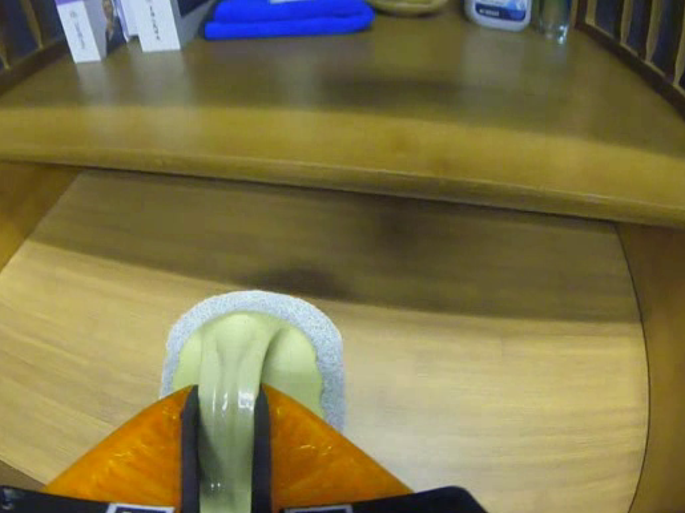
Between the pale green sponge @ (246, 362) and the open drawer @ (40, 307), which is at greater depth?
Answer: The more distant is the open drawer.
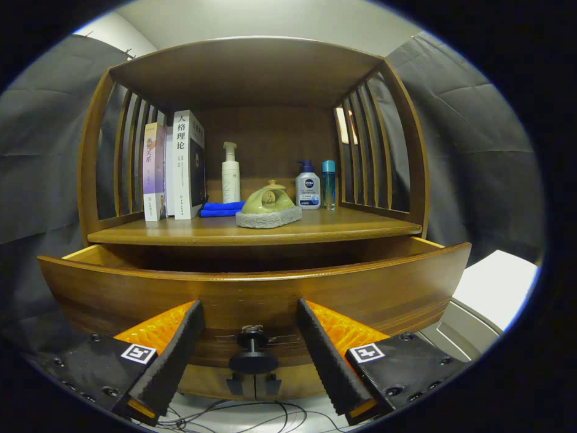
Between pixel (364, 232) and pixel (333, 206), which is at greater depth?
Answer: The more distant is pixel (333, 206).
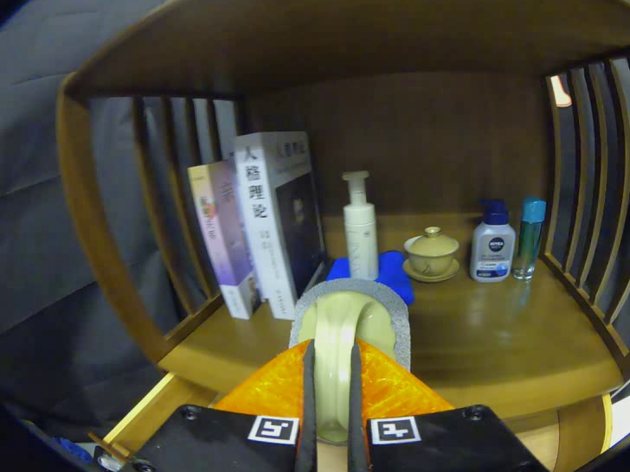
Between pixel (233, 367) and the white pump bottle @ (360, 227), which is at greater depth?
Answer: The more distant is the white pump bottle @ (360, 227).
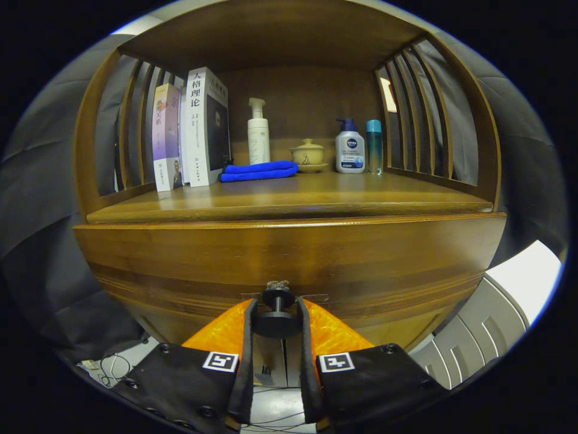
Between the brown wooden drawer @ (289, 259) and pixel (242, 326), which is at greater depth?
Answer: The more distant is the brown wooden drawer @ (289, 259).
